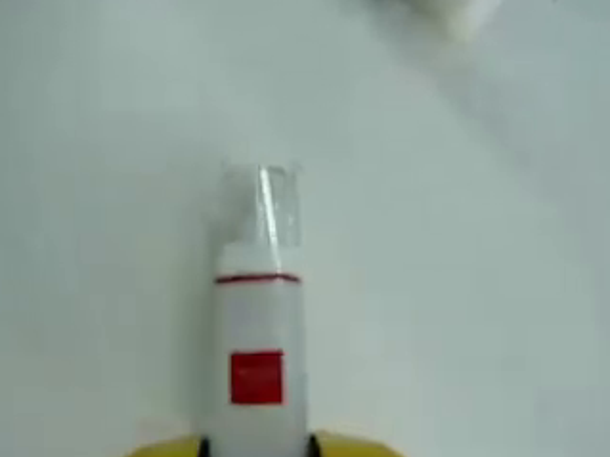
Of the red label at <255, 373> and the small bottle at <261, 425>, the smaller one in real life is the red label.
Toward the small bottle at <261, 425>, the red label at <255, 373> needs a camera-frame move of 0.2 cm right, 1.4 cm down and 0.5 cm back.
